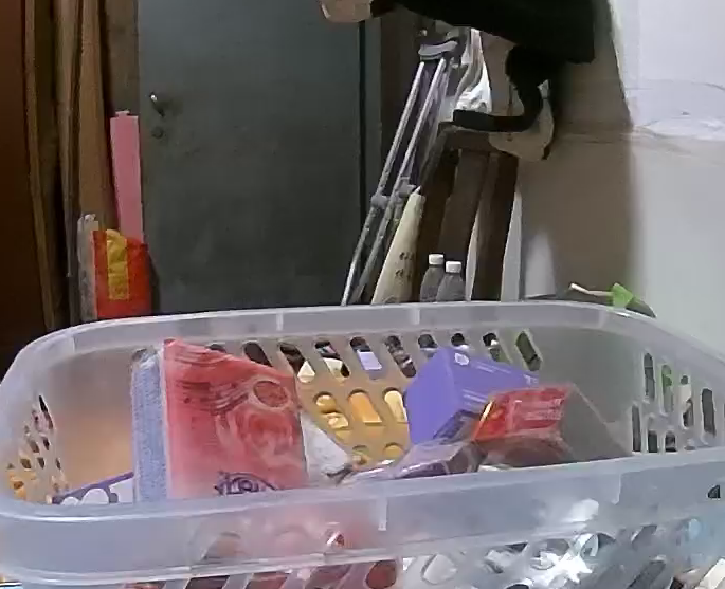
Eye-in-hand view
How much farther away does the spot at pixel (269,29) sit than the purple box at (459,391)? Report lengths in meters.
by 2.24 m

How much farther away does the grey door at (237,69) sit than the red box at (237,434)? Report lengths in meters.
by 2.32 m

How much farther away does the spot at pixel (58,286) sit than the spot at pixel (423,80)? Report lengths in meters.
by 0.45 m

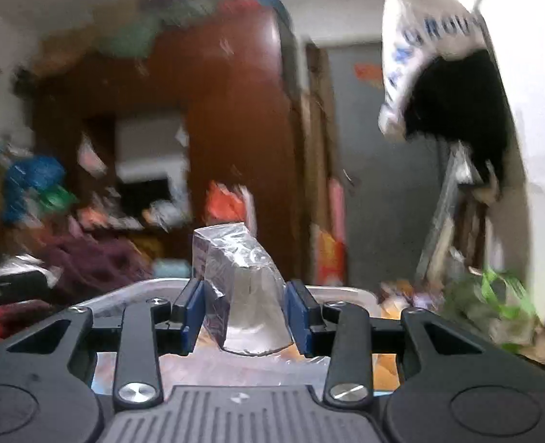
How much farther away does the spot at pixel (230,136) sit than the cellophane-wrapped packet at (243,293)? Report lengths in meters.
by 2.41 m

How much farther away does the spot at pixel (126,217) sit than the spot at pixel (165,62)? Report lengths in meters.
by 0.44 m

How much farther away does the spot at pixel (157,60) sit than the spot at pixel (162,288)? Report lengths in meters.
by 2.23 m

